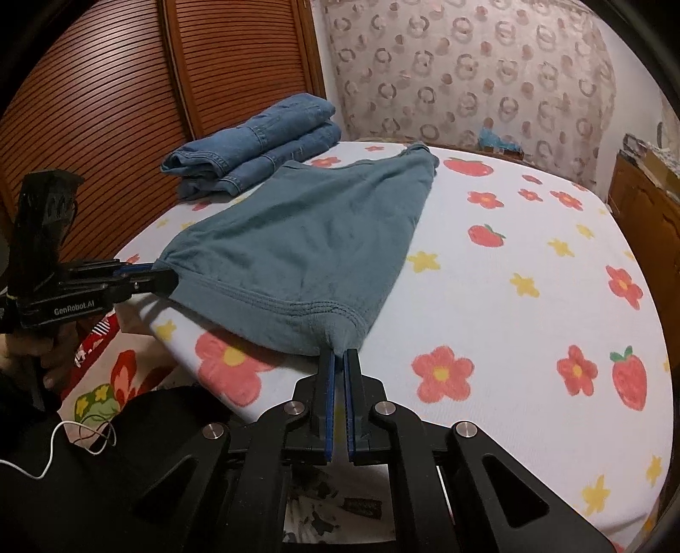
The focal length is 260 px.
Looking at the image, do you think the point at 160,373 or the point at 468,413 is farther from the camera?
the point at 160,373

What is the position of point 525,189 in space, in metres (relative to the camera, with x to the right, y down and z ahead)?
(0.240, -0.129, 0.261)

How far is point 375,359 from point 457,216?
0.165m

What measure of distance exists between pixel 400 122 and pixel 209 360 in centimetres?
220.3

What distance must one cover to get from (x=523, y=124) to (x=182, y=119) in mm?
2027

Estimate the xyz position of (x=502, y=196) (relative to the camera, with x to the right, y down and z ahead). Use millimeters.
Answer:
(188, -108, 250)

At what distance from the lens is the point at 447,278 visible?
17.1cm

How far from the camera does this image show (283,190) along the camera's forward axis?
0.298m

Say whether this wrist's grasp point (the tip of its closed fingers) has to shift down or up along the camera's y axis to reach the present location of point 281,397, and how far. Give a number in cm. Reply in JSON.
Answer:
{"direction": "down", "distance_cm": 2.7}

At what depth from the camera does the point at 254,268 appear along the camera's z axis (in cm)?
19.5

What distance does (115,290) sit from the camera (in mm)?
148

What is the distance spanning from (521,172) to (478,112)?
1.708 m

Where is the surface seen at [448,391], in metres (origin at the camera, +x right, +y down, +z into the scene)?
(0.054, 0.051, 0.118)

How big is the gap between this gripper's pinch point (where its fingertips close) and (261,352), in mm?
66

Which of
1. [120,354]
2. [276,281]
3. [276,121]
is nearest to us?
[276,281]

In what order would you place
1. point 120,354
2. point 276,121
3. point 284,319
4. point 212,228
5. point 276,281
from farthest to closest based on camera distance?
point 120,354, point 276,121, point 212,228, point 276,281, point 284,319

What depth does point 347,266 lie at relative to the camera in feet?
0.590

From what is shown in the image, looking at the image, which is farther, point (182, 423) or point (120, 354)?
point (120, 354)

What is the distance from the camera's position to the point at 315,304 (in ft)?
0.491

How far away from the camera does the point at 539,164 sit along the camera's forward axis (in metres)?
1.365

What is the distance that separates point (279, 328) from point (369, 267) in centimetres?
7.2

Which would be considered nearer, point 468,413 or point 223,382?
point 468,413

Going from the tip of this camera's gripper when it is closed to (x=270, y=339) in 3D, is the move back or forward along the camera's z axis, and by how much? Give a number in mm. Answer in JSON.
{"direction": "forward", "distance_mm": 25}

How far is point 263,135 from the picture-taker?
0.350m

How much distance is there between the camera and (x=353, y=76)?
5.390ft

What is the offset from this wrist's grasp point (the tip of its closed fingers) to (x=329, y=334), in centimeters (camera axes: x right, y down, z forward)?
(-0.6, -1.3, 0.9)

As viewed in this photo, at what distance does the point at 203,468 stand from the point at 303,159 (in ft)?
1.488
